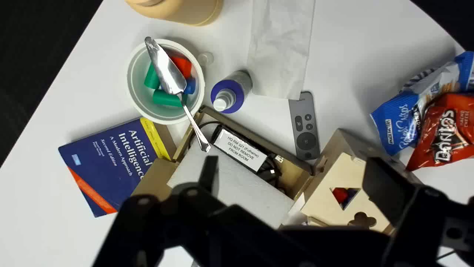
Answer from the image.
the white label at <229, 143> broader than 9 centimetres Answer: No
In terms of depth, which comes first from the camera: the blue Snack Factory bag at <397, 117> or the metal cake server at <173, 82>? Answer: The blue Snack Factory bag
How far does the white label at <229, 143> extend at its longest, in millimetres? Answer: 102 millimetres
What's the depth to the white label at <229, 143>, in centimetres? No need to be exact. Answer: 54 centimetres
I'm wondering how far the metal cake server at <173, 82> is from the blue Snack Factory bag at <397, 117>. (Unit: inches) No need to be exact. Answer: 15 inches
